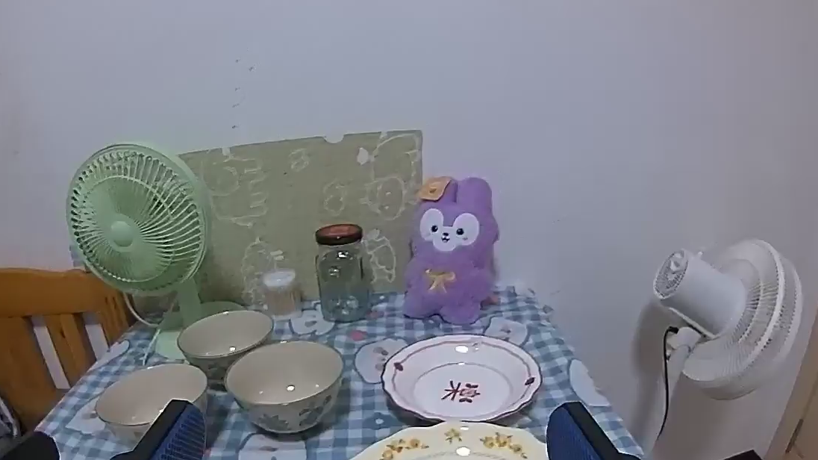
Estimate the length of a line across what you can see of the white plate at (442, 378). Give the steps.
Physical size ≈ 17.5 cm
Opposite edges: (383, 375), (539, 380)
Apparent size = √((539 − 383)² + (380 − 375)²) = 156 px
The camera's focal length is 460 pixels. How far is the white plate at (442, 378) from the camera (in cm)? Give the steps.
Depth = focal length × physical size / apparent size = 460 × 17.5 / 156 = 51.6 cm
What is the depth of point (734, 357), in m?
0.56
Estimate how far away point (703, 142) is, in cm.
69.4
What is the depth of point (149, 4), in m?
0.61
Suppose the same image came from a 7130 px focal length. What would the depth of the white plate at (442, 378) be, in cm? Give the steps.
Depth = focal length × physical size / apparent size = 7130 × 17.5 / 156 = 799.8 cm
